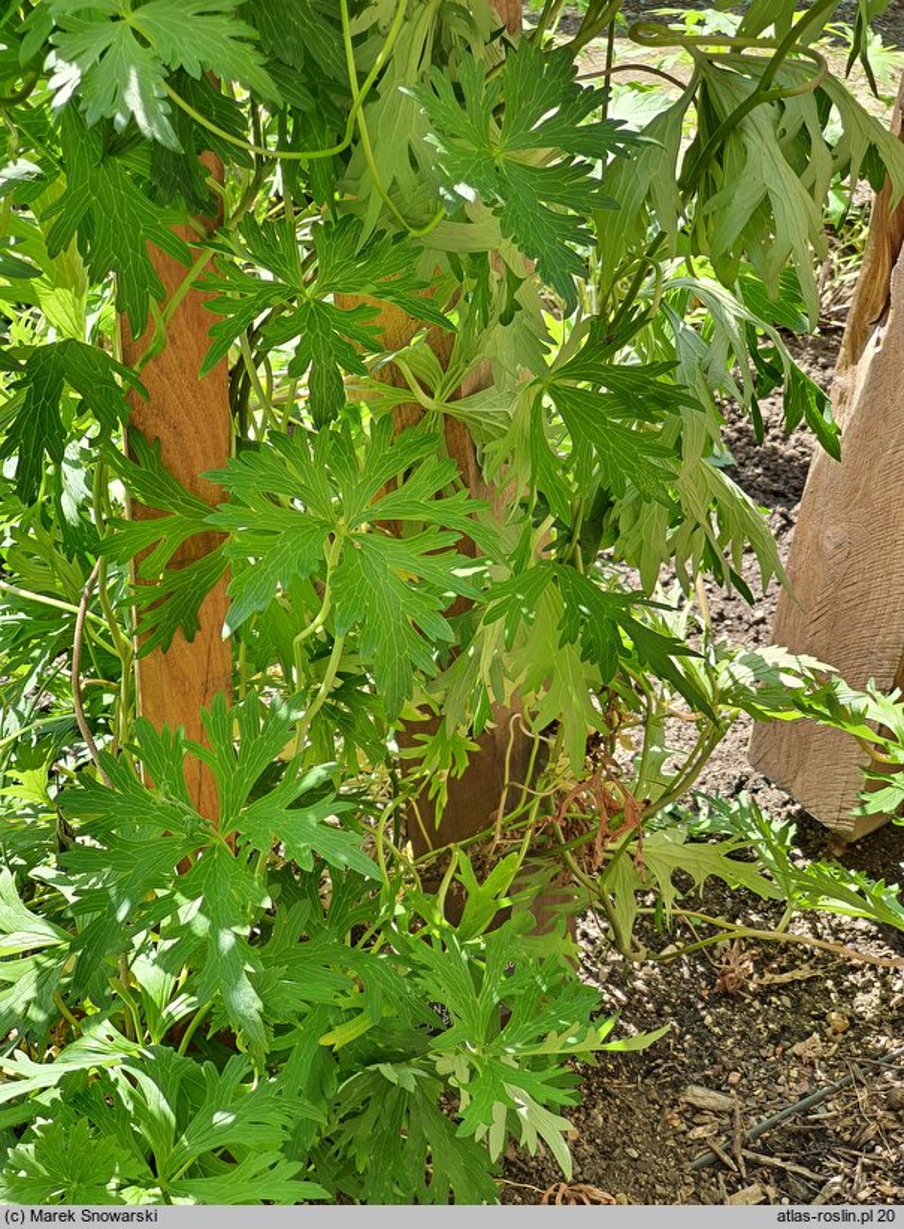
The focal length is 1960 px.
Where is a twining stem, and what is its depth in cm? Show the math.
Pixel: (78, 672)
Endpoints: (96, 562), (108, 786)
Size in the image = √((108 - 96)² + (786 - 562)²) = 224 px
Actual size ≈ 15.0 cm
Depth = focal length × actual size / size in the image = 1960 × 15.0 / 224 = 131.2 cm
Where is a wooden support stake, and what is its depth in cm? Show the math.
Pixel: (184, 456)
Endpoints: (180, 227), (202, 814)
Size in the image = √((202 - 180)² + (814 - 227)²) = 587 px
Actual size ≈ 38.2 cm
Depth = focal length × actual size / size in the image = 1960 × 38.2 / 587 = 127.6 cm
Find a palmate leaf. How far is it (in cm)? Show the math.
Pixel: (365, 553)
Endpoints: (239, 457), (452, 630)
Size in the image = √((452 - 239)² + (630 - 457)²) = 274 px
Actual size ≈ 15.5 cm
Depth = focal length × actual size / size in the image = 1960 × 15.5 / 274 = 110.9 cm
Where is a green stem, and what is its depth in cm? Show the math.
Pixel: (320, 695)
Endpoints: (293, 757), (344, 636)
Size in the image = √((344 - 293)² + (757 - 636)²) = 131 px
Actual size ≈ 7.7 cm
Depth = focal length × actual size / size in the image = 1960 × 7.7 / 131 = 115.2 cm
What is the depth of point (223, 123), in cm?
102.7
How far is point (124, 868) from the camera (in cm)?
111.7
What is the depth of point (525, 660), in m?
1.295
